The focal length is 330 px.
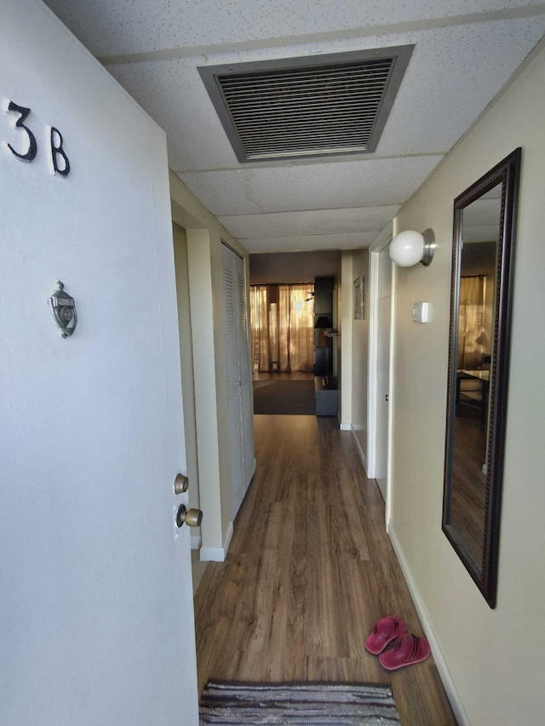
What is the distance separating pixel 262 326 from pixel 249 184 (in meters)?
8.00

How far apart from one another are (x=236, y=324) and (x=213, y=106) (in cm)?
168

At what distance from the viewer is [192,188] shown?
1.54 m

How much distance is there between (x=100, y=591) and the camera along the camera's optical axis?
637mm

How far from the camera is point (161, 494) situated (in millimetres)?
865

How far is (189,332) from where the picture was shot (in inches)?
77.5

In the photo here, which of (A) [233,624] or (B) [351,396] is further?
(B) [351,396]

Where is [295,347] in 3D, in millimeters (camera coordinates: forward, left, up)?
(9562, -645, 438)

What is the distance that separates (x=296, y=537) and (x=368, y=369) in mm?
1526

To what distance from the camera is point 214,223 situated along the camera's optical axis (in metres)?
1.97

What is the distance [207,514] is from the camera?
2.06 meters

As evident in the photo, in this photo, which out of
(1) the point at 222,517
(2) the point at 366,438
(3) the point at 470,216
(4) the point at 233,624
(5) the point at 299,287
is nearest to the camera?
(3) the point at 470,216

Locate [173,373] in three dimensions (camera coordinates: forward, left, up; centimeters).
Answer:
(96, 29, -3)

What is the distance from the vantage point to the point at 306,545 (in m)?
2.21

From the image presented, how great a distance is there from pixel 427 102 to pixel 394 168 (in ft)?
1.46

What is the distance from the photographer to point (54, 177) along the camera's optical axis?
21.3 inches

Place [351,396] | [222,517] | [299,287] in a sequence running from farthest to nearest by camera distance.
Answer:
[299,287] → [351,396] → [222,517]

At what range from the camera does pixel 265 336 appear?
952 centimetres

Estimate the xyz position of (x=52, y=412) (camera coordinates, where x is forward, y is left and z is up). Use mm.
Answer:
(538, 354, -79)

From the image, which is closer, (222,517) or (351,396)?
(222,517)

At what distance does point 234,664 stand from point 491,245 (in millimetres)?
1908

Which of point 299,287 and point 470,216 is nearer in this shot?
point 470,216

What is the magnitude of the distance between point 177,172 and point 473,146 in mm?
1092
